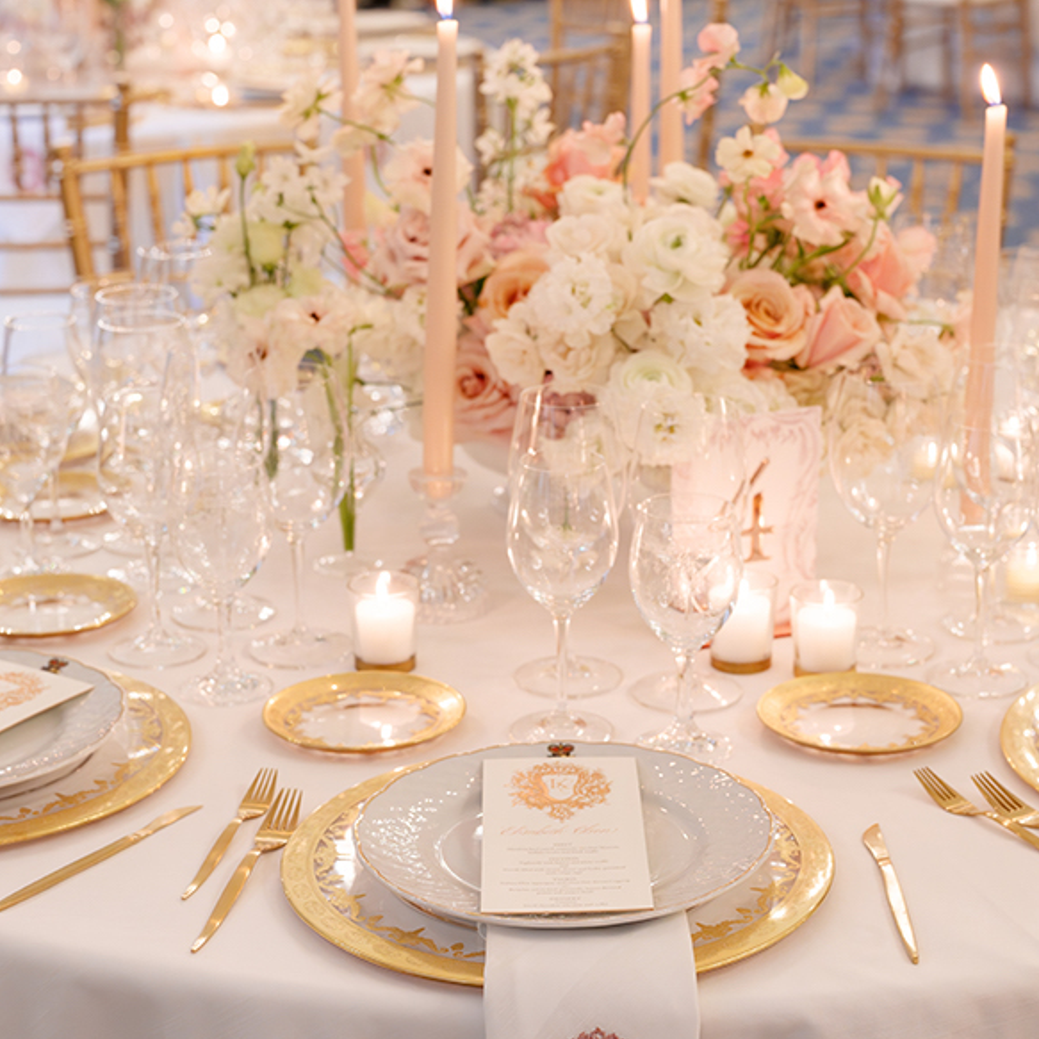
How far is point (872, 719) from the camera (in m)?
1.403
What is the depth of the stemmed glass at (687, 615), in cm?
128.3
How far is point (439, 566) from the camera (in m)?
1.646
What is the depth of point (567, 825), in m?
1.138
